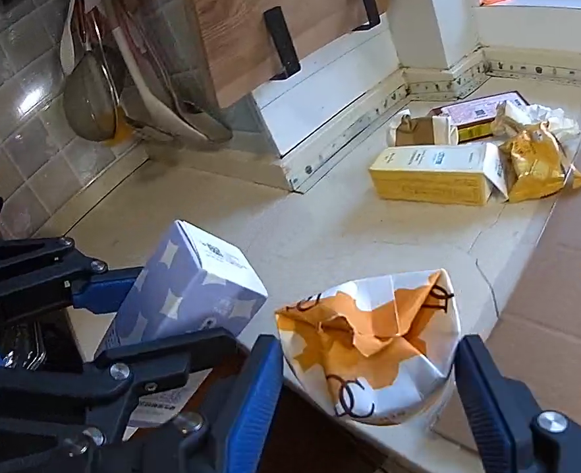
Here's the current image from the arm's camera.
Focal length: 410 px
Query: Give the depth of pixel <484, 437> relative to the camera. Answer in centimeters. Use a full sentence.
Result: Measured from the camera, pixel <484, 437> is 7.6 cm away.
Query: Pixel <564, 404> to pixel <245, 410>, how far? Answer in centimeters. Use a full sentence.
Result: The real-world distance between pixel <564, 404> and pixel <245, 410> is approximately 21.1 cm.
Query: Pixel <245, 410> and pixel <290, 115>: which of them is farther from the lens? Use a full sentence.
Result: Of pixel <245, 410> and pixel <290, 115>, the one farther from the camera is pixel <290, 115>.
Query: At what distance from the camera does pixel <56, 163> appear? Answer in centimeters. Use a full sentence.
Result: The distance from the camera to pixel <56, 163> is 73.7 cm.
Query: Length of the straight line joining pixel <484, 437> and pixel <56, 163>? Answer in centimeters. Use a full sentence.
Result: The direct distance between pixel <484, 437> and pixel <56, 163> works out to 87.5 cm.
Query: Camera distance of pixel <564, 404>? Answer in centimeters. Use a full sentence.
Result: The z-distance from the camera to pixel <564, 404> is 18.7 cm.
